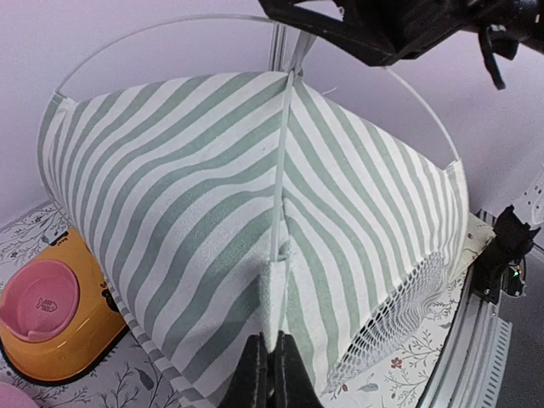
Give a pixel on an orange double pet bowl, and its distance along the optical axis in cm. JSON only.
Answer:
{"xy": [60, 315], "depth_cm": 29.9}

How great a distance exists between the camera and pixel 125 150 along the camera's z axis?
0.504ft

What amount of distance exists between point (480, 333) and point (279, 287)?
0.49m

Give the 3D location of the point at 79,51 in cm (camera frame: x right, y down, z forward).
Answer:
(-35.6, -27.9, 41.3)

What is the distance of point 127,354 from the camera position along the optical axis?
30.5 cm

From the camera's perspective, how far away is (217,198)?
126mm

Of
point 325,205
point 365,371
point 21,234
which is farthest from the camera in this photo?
point 21,234

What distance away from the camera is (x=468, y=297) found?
1.382 ft

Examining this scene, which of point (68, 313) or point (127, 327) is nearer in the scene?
point (68, 313)

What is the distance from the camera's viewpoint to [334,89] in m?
0.79

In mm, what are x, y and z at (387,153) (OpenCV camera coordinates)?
(75, -30, 173)

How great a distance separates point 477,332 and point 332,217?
0.45 m

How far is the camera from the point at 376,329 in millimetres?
148

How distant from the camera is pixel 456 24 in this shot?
0.349ft

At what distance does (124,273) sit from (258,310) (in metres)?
0.09

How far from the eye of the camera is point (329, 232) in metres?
0.13

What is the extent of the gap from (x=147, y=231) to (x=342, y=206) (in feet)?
0.32

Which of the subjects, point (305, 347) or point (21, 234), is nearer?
point (305, 347)
